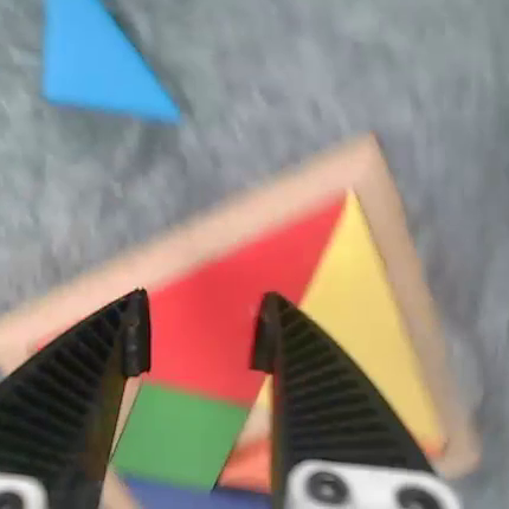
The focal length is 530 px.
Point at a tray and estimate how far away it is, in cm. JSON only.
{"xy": [192, 240], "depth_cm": 15.4}
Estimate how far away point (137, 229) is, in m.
0.156
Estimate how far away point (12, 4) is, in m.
0.131
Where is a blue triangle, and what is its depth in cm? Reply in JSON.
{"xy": [91, 59], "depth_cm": 13.4}
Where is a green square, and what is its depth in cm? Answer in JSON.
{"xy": [174, 431], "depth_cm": 17.4}
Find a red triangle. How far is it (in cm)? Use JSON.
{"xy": [216, 309], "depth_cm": 16.1}
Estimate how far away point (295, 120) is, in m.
0.148
